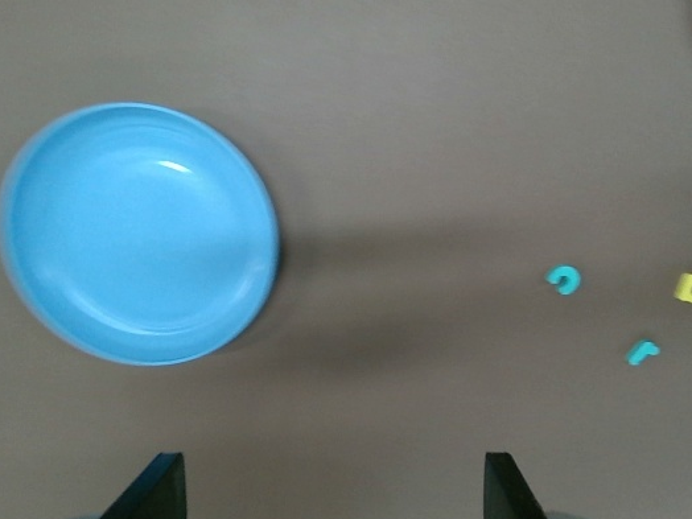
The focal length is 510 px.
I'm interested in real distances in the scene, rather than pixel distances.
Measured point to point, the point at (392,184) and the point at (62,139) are 24 centimeters apart.
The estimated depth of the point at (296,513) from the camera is 46 centimeters.
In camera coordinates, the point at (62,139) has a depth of 38 centimeters.
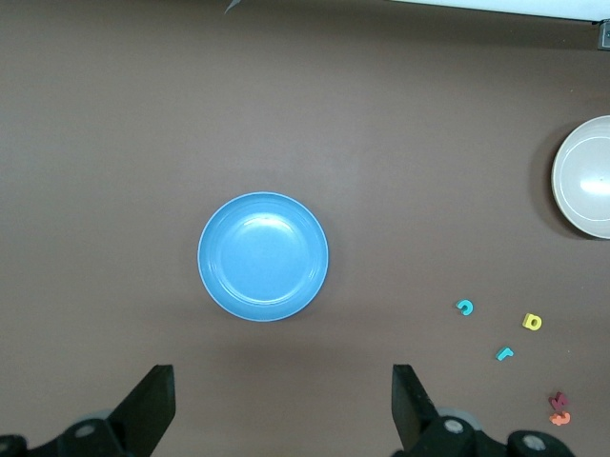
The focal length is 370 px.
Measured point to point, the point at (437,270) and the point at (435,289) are 3 centimeters apart.
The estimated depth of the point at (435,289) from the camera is 60 centimeters.
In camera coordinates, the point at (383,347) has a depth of 59 centimeters.
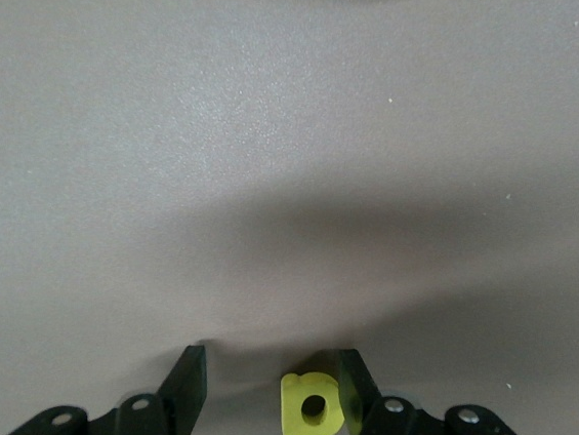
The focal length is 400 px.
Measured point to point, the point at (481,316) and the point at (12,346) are 19 centimeters apart.
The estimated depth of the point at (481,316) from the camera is 15 centimeters.
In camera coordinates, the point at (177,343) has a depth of 16 centimeters.
